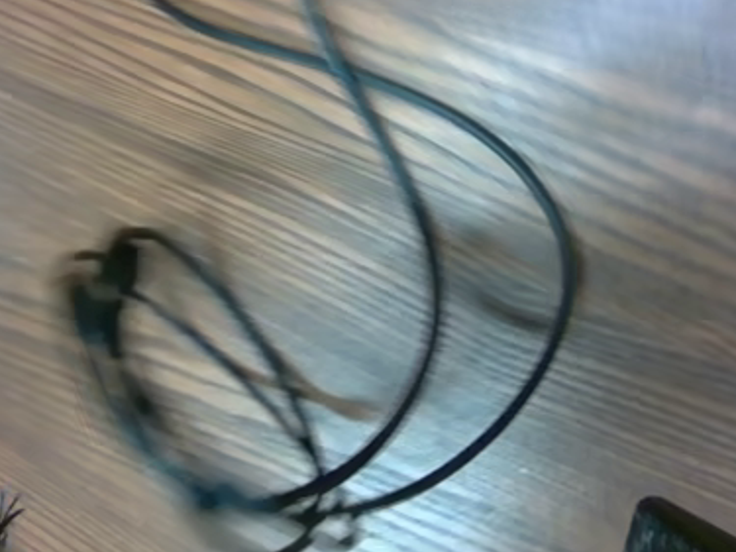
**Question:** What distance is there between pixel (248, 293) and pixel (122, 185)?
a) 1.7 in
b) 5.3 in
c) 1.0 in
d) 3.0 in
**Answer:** d

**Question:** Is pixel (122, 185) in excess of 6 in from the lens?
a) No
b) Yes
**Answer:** b

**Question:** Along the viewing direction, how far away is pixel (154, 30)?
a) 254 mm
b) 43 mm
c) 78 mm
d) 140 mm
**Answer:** a

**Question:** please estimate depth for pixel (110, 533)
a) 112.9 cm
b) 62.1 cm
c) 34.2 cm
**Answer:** c

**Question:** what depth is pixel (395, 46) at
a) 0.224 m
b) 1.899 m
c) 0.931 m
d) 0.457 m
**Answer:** a

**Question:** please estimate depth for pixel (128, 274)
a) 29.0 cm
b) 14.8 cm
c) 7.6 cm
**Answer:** a

